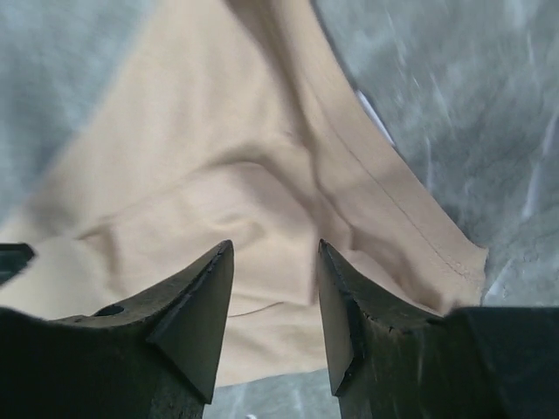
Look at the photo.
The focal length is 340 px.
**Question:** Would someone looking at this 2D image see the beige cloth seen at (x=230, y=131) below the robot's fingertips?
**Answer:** no

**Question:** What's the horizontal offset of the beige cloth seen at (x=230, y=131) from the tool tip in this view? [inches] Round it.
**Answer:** left by 1 inch

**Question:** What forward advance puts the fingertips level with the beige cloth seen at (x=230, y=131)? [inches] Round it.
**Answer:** about 3 inches

